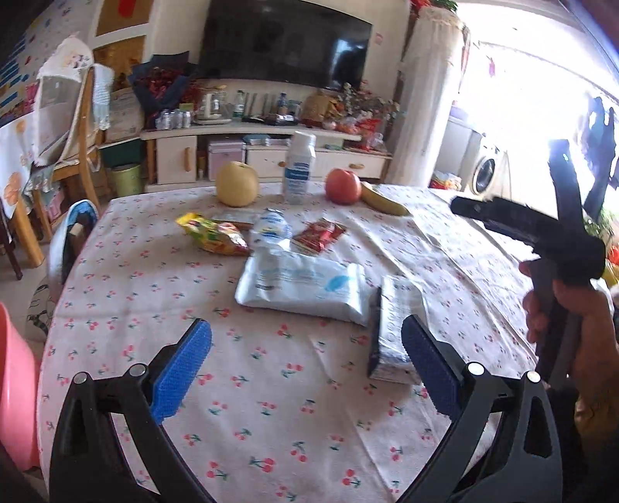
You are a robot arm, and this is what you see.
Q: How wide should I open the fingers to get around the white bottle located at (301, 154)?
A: Approximately 2 inches
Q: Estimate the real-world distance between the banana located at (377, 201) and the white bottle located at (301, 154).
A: Approximately 8 inches
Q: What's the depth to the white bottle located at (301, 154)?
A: Approximately 16 inches
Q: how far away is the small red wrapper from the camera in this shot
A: Approximately 13 inches
